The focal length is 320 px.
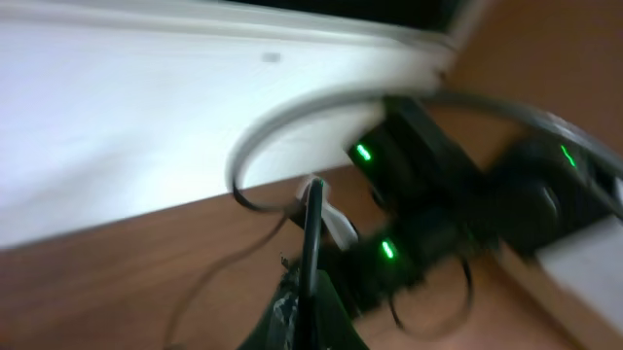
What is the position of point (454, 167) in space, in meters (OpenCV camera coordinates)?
(0.105, -0.006, 0.234)

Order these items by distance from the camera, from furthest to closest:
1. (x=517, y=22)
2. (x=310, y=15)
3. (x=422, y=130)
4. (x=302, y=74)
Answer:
1. (x=517, y=22)
2. (x=302, y=74)
3. (x=310, y=15)
4. (x=422, y=130)

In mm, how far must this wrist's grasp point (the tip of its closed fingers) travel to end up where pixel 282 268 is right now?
556

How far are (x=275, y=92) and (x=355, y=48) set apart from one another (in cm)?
18.7

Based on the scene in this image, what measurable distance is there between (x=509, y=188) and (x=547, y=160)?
0.082 ft

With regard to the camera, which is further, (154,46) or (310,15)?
(310,15)

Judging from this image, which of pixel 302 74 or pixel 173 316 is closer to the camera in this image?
pixel 173 316

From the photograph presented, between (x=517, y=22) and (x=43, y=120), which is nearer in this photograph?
(x=43, y=120)

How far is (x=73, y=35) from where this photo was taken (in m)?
0.35

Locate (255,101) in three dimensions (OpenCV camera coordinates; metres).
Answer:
(-0.103, -0.133, 0.572)

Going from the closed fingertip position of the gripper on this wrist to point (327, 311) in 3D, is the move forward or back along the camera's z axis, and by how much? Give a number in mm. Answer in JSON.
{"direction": "back", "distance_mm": 27}

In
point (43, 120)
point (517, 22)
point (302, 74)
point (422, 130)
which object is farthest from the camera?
point (517, 22)

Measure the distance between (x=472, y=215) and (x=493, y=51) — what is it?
0.73 meters

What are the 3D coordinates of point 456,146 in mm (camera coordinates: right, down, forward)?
(115, -23, 253)

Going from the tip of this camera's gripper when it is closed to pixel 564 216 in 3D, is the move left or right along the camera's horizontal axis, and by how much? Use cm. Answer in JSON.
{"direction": "right", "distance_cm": 14.7}

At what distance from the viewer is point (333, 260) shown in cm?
26.2

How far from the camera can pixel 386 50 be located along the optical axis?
687 mm

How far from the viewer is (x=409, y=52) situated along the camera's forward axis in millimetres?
741

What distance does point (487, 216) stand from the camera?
20.1cm

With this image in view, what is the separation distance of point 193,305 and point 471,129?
2.604ft

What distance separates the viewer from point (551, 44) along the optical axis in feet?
2.22

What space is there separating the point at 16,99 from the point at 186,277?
0.35m

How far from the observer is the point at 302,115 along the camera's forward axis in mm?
675

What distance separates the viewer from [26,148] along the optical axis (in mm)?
401

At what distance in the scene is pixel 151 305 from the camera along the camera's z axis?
1.646 ft

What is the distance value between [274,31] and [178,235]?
41.1 centimetres

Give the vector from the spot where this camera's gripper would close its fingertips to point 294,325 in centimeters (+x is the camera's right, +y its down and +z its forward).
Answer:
(-0.3, -0.3, -3.1)
